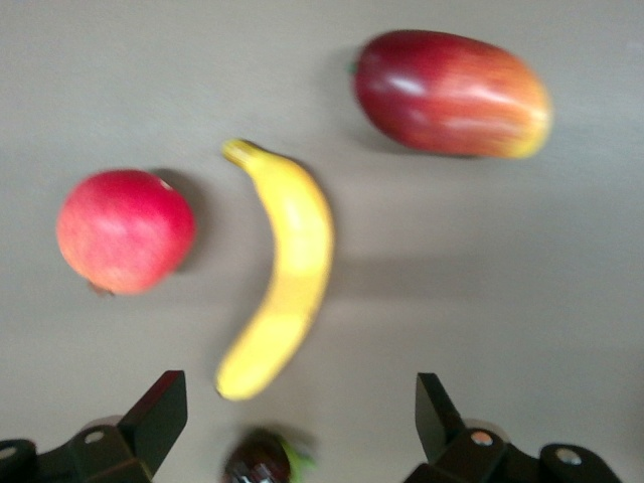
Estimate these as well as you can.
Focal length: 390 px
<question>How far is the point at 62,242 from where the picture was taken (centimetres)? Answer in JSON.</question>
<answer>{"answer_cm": 23.0}</answer>
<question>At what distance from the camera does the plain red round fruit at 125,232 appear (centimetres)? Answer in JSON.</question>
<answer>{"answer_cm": 22.4}</answer>
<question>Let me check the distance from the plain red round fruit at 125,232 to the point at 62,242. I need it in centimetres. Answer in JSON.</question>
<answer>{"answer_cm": 4.2}</answer>
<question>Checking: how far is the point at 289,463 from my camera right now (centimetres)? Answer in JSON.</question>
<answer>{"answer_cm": 29.9}</answer>
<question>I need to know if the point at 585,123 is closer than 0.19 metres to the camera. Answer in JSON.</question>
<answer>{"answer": false}</answer>
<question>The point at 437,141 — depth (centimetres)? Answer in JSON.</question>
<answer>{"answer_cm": 22.7}</answer>
